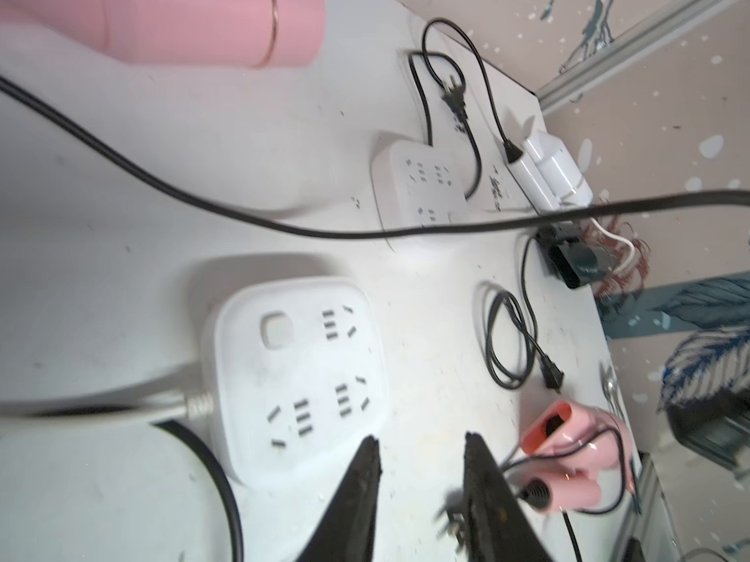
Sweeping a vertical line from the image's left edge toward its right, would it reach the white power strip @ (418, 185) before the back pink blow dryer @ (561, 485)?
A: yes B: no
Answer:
A
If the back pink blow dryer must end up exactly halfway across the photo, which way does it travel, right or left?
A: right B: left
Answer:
B
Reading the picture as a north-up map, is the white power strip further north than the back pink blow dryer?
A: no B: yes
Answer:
B
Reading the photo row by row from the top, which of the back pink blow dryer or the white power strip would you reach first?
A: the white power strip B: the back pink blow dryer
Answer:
A
